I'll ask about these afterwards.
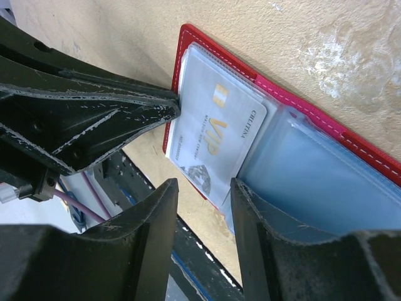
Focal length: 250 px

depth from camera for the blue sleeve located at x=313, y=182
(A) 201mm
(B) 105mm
(B)
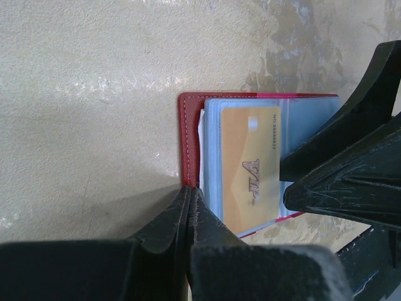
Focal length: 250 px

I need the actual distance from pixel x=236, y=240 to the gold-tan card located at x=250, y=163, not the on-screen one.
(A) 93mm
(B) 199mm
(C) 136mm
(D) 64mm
(A)
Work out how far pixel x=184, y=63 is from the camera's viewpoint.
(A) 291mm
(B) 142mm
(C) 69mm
(B)
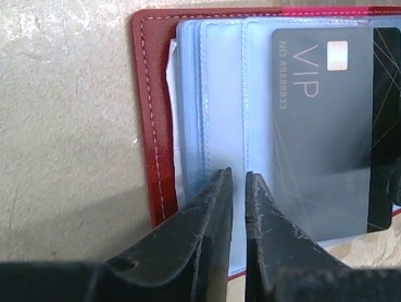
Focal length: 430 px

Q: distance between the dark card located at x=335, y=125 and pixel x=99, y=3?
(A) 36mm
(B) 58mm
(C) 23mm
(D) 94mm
(D)
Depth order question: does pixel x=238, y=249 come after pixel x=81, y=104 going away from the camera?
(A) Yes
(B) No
(A)
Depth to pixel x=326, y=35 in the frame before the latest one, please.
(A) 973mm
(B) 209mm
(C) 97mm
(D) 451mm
(B)
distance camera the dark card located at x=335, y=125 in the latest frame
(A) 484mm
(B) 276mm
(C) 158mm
(C)
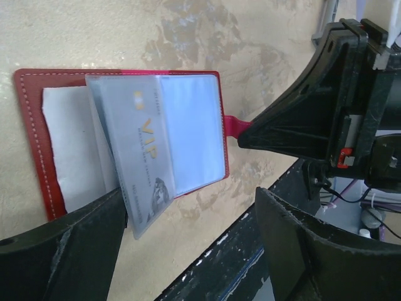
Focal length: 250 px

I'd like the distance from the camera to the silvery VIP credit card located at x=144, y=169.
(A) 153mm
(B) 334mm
(A)
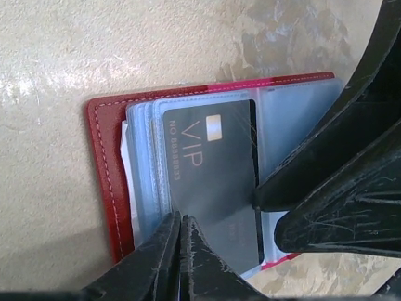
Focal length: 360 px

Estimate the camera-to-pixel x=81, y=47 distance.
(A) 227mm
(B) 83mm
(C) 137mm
(C)
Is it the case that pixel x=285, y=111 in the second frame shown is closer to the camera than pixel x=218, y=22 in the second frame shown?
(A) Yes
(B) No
(B)
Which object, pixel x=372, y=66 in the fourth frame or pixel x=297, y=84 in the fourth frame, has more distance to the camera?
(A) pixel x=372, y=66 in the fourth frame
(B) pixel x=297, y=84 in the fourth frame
(B)
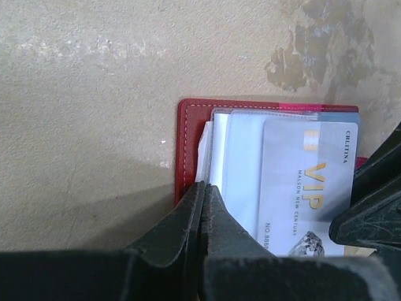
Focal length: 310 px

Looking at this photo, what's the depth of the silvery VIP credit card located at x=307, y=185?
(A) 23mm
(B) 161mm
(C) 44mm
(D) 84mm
(B)
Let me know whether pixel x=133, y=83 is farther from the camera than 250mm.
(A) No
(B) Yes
(A)
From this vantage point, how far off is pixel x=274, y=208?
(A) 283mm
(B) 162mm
(B)
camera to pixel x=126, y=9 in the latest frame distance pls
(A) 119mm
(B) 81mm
(A)
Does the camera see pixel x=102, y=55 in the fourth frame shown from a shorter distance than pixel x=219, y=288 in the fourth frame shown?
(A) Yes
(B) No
(A)
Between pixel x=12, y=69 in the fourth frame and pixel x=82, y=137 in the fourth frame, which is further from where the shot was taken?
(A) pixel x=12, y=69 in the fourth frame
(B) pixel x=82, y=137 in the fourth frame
(B)
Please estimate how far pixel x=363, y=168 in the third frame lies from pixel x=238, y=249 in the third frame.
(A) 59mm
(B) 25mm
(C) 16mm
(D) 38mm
(A)
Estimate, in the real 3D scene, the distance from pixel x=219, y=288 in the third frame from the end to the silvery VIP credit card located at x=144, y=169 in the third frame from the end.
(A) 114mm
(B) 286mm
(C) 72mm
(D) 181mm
(D)
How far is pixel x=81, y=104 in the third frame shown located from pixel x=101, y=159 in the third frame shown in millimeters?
19mm.
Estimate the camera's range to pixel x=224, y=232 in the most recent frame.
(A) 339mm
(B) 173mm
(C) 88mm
(C)
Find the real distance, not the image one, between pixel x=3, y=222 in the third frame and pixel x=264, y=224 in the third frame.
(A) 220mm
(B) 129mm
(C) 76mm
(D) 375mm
(C)
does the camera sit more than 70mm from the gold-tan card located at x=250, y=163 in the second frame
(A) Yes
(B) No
(A)
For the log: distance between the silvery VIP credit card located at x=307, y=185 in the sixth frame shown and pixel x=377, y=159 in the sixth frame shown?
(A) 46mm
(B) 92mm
(A)
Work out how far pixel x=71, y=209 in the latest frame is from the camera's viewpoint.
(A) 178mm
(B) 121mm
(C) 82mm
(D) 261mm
(B)
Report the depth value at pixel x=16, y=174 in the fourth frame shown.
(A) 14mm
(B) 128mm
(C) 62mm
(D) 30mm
(B)
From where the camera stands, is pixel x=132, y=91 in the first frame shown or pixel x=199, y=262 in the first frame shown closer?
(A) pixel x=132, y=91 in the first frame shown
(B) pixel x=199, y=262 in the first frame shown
(A)
